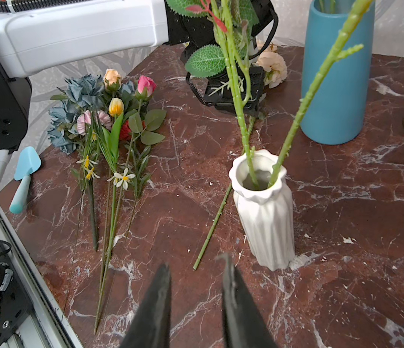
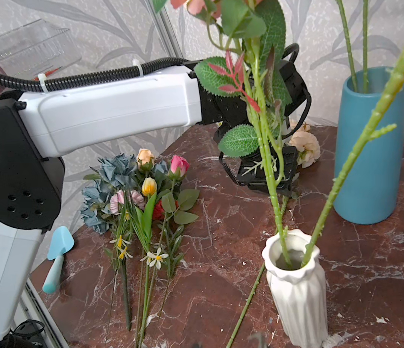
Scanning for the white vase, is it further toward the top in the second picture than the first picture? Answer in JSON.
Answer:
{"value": "no"}
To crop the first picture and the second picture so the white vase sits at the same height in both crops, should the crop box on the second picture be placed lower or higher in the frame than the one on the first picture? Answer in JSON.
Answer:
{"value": "lower"}
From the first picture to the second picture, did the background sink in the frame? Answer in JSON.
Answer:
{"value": "yes"}
